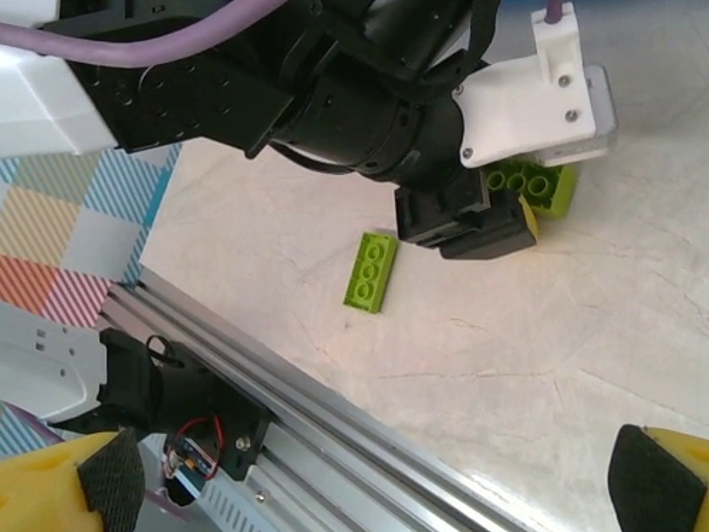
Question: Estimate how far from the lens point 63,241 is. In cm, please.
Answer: Around 73.8 cm.

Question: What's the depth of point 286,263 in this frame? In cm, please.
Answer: Around 54.3 cm.

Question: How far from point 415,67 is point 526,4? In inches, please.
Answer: Around 9.9 in.

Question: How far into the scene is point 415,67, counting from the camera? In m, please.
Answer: Around 0.227 m.

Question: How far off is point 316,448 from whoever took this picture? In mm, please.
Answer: Around 462 mm.

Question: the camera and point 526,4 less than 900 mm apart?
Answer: Yes.

